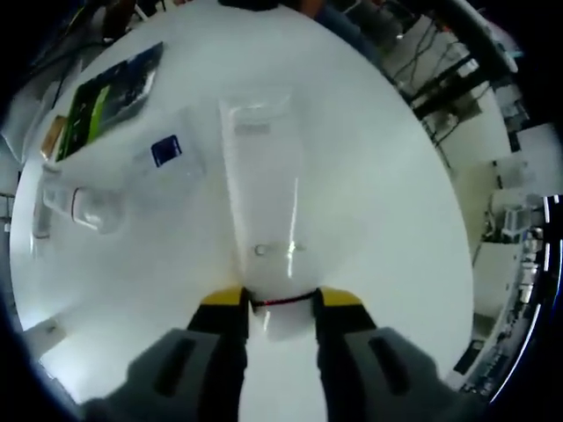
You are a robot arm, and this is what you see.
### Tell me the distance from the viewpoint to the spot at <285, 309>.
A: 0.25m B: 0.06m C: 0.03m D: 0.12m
D

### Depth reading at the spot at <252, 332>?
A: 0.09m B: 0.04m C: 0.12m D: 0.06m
C

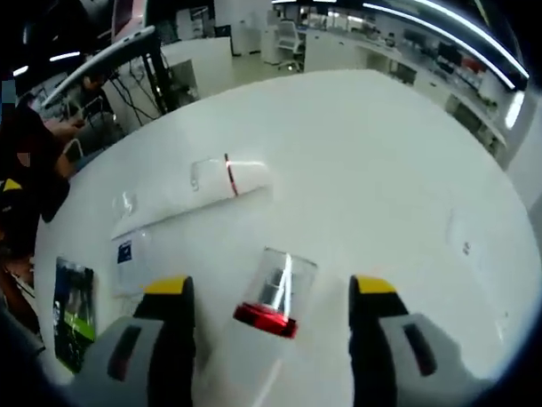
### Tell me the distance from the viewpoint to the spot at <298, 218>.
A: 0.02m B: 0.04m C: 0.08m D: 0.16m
D

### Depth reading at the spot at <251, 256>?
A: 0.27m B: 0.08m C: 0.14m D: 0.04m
C

